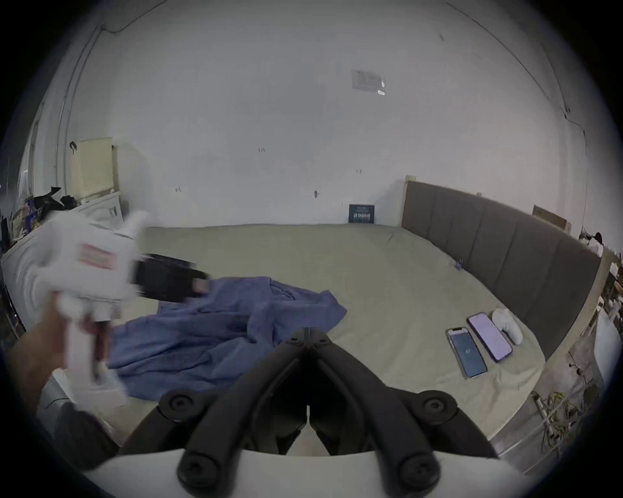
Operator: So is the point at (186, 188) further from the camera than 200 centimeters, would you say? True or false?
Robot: false
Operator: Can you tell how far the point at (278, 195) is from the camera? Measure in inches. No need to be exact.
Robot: about 44 inches
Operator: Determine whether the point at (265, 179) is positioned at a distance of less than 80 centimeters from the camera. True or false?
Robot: false
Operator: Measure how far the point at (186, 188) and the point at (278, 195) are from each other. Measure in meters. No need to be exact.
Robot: about 0.67 meters
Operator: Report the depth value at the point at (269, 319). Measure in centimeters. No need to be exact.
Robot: about 35 centimeters
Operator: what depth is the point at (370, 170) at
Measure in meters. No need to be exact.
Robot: about 1.07 meters
